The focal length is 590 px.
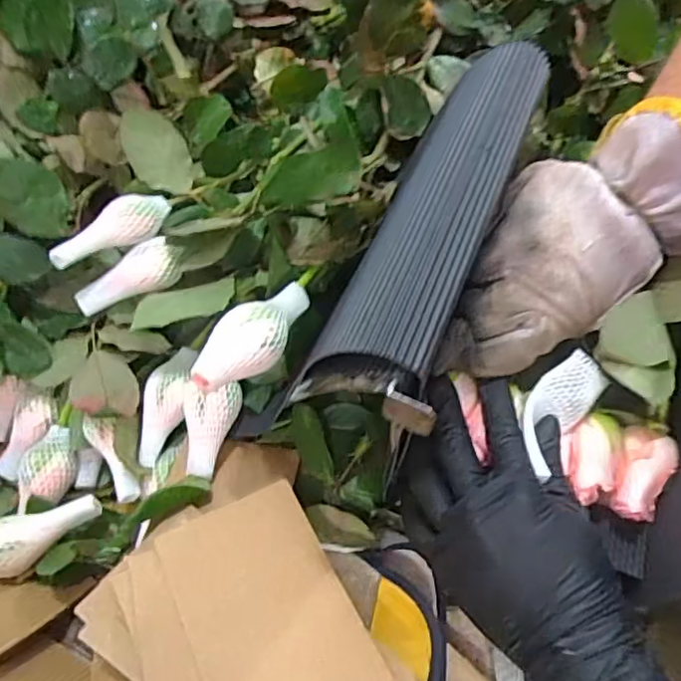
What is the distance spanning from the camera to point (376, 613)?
318mm

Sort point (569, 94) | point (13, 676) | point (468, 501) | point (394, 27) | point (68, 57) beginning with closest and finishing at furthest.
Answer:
point (468, 501) → point (13, 676) → point (394, 27) → point (68, 57) → point (569, 94)

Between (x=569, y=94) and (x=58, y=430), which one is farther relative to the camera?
(x=569, y=94)

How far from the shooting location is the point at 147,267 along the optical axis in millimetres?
402

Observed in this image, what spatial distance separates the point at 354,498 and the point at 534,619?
0.12 metres

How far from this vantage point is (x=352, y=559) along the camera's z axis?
33.5 centimetres

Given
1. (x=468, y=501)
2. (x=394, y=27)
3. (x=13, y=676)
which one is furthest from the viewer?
(x=394, y=27)

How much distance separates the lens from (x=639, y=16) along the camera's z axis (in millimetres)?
498

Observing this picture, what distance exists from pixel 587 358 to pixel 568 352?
12 mm

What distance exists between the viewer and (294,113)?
49.4cm

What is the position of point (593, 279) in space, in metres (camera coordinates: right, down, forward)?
(0.140, -0.034, 0.326)

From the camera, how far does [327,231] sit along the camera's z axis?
1.237 ft

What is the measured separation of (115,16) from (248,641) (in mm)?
448

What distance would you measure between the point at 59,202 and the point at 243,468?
0.670ft

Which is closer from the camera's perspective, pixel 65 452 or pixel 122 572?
pixel 122 572

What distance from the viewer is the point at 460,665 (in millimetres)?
337

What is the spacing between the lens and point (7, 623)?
0.33 m

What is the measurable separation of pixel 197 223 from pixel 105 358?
0.11 metres

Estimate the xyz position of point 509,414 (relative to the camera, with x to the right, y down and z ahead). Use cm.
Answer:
(9.0, 4.0, 31.6)

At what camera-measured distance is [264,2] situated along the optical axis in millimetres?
536

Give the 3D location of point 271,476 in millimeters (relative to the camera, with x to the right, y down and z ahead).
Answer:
(-44, 86, 375)

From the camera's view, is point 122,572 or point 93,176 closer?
point 122,572

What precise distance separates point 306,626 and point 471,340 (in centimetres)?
17.2
